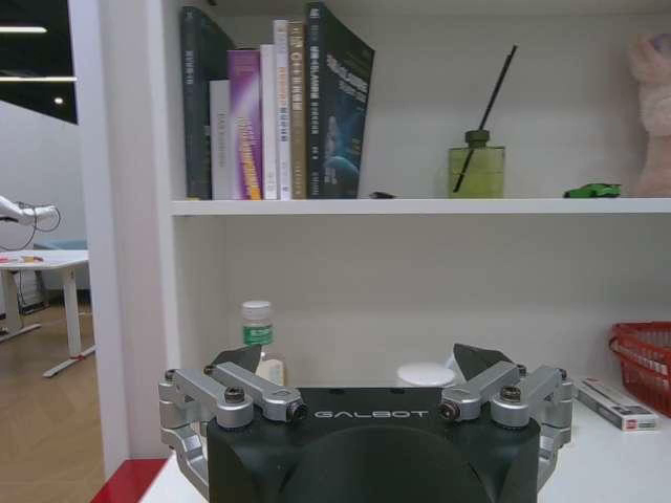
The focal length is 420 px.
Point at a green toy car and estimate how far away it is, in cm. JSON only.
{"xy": [588, 191], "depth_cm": 58.8}
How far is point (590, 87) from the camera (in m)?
0.734
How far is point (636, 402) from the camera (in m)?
0.655
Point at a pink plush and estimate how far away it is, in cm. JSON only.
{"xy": [651, 60], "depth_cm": 64.7}
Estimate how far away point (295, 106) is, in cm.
55.5
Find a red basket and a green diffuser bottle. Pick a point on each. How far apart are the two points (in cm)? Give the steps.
Red basket: at (642, 345), depth ≈ 67.9 cm
Green diffuser bottle: at (476, 177), depth ≈ 69.5 cm
Difference in the image plane ≈ 38.9 cm
Depth difference = 69.5 - 67.9 = 1.6 cm
Total distance = sqrt(difference in the image plane^2 + depth difference^2) = sqrt(38.9^2 + 1.6^2) = 38.9 cm
